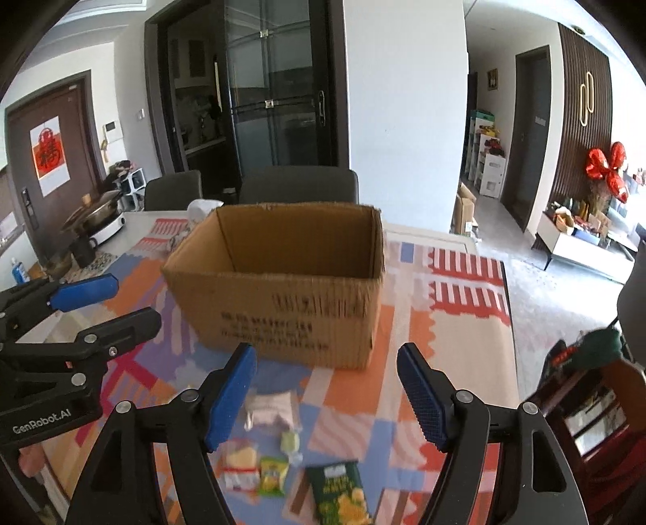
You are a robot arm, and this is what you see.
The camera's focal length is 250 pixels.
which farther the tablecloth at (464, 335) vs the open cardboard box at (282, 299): the tablecloth
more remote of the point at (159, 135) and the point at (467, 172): the point at (467, 172)
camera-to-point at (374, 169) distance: 122 cm
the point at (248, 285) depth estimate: 21 cm
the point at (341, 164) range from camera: 125 cm
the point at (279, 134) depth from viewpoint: 134 cm
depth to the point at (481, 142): 259 cm
